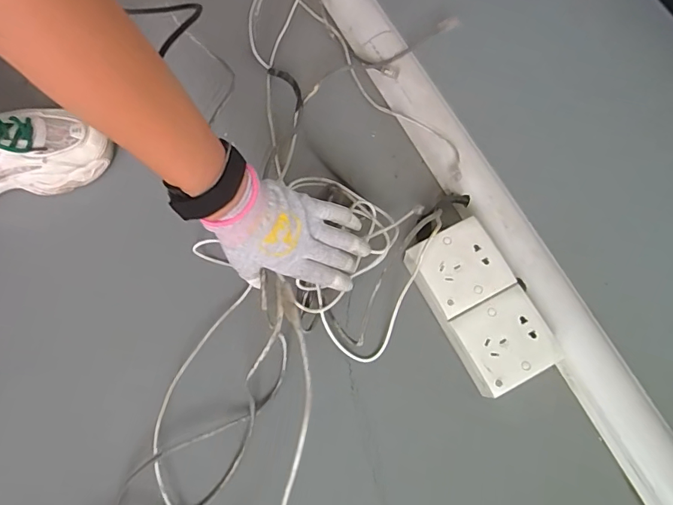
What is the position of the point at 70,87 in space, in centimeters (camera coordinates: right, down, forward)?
(-14.1, -8.8, 24.2)

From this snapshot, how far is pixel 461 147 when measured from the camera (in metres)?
0.55

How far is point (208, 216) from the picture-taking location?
1.155 feet

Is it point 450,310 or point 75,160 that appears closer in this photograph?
point 450,310

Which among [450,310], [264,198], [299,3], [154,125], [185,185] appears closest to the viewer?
[154,125]

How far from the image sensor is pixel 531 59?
0.81 m

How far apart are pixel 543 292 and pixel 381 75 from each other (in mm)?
329

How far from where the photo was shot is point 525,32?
0.81m

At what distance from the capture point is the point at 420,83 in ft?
1.90

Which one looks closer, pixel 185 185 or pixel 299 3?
pixel 185 185

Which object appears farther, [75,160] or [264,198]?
[75,160]

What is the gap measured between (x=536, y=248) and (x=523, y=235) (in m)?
0.02

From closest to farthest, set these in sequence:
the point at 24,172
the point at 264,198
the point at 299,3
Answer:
the point at 264,198 < the point at 24,172 < the point at 299,3

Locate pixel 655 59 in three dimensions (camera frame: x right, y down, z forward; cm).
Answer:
(44.9, -27.2, 64.4)

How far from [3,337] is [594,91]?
0.93 metres

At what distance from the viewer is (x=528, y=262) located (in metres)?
0.51

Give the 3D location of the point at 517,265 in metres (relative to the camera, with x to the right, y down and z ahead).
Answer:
(0.200, 0.015, 0.507)

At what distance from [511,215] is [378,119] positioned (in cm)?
20.3

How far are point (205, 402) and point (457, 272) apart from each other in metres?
0.30

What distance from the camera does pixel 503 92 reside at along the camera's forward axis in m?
0.86

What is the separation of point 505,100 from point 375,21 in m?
0.36

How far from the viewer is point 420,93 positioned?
57.3 cm

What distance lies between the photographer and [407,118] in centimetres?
57.0
